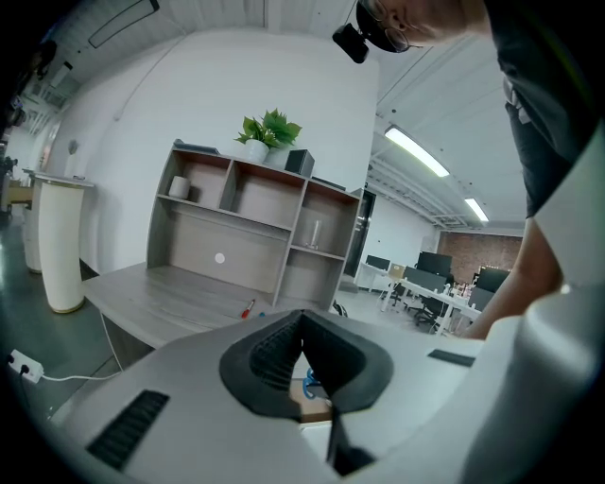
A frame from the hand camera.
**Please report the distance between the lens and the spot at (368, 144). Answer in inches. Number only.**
27.7

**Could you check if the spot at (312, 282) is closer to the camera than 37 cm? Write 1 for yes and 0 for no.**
0

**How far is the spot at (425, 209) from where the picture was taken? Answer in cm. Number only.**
342.7

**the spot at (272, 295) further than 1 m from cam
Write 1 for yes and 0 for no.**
0

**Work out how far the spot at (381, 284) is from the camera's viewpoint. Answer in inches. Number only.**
138.1

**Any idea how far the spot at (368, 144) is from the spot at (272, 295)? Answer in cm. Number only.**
98.8

